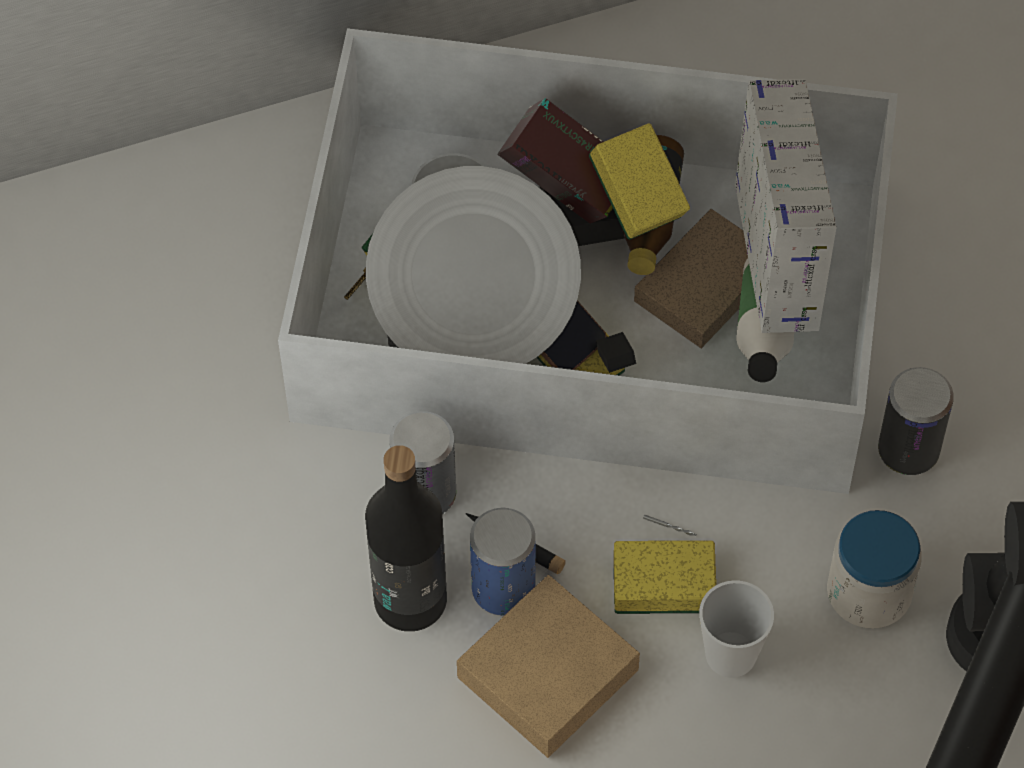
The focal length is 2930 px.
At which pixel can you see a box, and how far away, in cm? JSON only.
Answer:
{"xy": [558, 159], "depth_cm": 313.1}

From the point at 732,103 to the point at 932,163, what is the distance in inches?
10.50

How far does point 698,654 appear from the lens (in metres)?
3.00

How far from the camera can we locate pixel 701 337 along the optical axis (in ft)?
10.35

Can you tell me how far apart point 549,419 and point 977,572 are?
47.5 cm

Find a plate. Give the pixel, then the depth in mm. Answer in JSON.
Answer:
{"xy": [473, 266], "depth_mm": 3100}

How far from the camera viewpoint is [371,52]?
10.509 feet

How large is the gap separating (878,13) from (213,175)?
0.80 metres

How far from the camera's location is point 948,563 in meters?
3.05

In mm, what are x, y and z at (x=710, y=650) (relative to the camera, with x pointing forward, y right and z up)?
(2938, 199, -268)

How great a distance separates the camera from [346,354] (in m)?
2.99

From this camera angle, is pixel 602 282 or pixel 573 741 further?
pixel 602 282

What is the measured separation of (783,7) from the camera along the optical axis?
134.26 inches

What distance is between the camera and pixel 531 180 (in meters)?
3.29

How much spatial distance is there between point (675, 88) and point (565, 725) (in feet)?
2.37

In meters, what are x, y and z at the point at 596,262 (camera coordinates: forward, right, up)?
(3.231, 0.093, 0.134)

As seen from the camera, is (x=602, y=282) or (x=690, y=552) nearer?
(x=690, y=552)

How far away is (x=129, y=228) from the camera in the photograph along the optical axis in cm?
326.1
